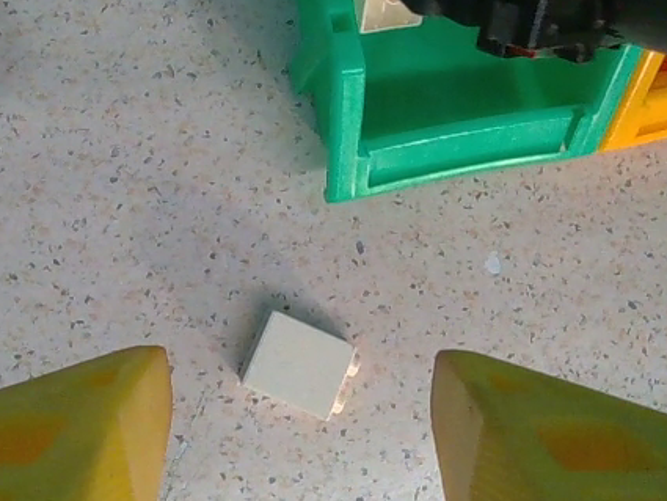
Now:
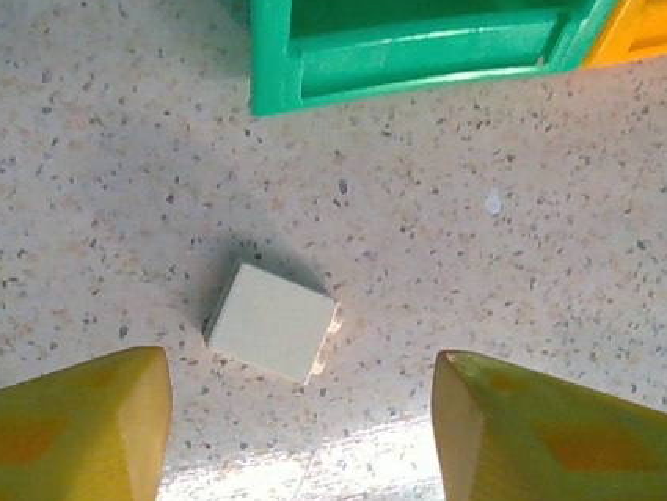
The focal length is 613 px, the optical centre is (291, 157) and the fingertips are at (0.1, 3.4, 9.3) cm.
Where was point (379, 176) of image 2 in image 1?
[391, 239]
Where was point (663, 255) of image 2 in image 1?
[653, 314]
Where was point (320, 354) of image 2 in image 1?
[340, 395]
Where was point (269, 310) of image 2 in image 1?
[295, 353]
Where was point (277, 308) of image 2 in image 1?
[302, 352]
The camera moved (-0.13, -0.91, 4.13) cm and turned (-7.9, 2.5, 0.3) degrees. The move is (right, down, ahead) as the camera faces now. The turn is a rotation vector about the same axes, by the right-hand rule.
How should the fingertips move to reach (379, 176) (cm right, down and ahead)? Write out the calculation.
Same point in image 1: (391, 239)
Lens distortion: small
With the camera's turn undone = (391, 239) rotated by (7.9, -2.5, -0.3) degrees = (363, 153)
Parallax in y = 153 - 176 = -23 px
Pixels from centre = 153 - 157 = -4 px
Depth = (focal length · move down - pixels from centre · move ahead) / parallax = (613 · (-0.91) - (-4) · 4.13) / (-23) = (-557.83 - (-16.52)) / (-23) = -541.31 / (-23) = 23.5 cm
Right of the camera = (x - centre x) · depth / focal length = (379 - 291) · 23.5 / 613 = 3.4 cm
Down from the camera = (y - centre y) · depth / focal length = (176 - 157) · 23.5 / 613 = 0.7 cm
From the fingertips = (right, down, depth) - fingertips = (3.4, 0.7, 23.5) - (0.1, 3.4, 9.3) = (3.3, -2.7, 14.2) cm
Between the fingers? no
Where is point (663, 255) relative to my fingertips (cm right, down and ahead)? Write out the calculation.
Same point in image 1: (653, 314)
Lens distortion: small
With the camera's turn undone = (653, 314) rotated by (7.9, -2.5, -0.3) degrees = (610, 222)
Parallax in x = 610 - 663 = -53 px
Pixels from centre = 610 - 291 = 319 px
Depth = (focal length · move right - pixels from centre · move ahead) / parallax = (613 · (-0.13) - 319 · 4.13) / (-53) = (-79.69 - 1317.47) / (-53) = -1397.16 / (-53) = 26.4 cm
Right of the camera ≈ 16.2 cm
Down from the camera ≈ 4.2 cm
From the fingertips = (right, down, depth) - fingertips = (16.2, 4.2, 26.4) - (0.1, 3.4, 9.3) = (16.1, 0.8, 17.1) cm
Between the fingers? no
